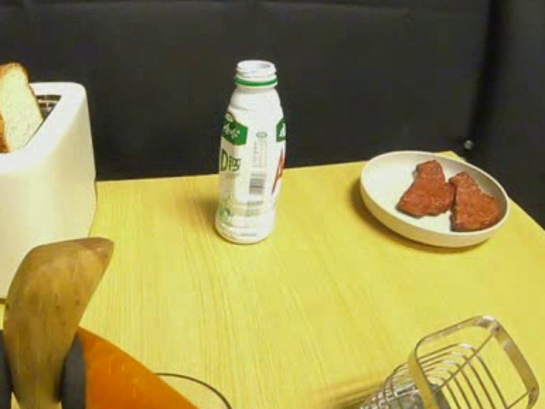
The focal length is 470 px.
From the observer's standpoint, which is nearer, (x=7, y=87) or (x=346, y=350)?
(x=7, y=87)

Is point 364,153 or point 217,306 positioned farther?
point 364,153

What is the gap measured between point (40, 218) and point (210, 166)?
0.427 m

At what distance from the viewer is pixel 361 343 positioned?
0.386 m

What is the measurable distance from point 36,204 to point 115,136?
1.158ft

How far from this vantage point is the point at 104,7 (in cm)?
53.4

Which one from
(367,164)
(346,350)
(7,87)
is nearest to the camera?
(7,87)

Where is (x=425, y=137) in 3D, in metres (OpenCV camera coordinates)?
(0.325, -0.128, 0.894)

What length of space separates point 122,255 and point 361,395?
289 mm

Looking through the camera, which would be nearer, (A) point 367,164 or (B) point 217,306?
(B) point 217,306

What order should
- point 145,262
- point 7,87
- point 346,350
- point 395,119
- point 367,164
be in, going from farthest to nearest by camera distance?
point 395,119 > point 367,164 > point 145,262 > point 346,350 > point 7,87

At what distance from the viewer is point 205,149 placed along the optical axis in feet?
2.341

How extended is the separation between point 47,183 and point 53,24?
34.6 cm

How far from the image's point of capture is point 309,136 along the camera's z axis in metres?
0.775

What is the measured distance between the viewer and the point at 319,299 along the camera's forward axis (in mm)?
433

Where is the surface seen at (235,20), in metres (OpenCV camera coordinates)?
(-0.036, -0.296, 0.621)

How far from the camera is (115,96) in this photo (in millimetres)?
608

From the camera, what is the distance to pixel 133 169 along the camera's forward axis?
2.239 ft

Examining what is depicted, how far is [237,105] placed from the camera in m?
0.426

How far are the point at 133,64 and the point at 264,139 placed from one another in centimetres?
28.8

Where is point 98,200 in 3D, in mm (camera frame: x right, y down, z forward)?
(-217, -5, 543)

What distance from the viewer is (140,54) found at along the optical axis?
23.25 inches

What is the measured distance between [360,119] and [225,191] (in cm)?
41.4
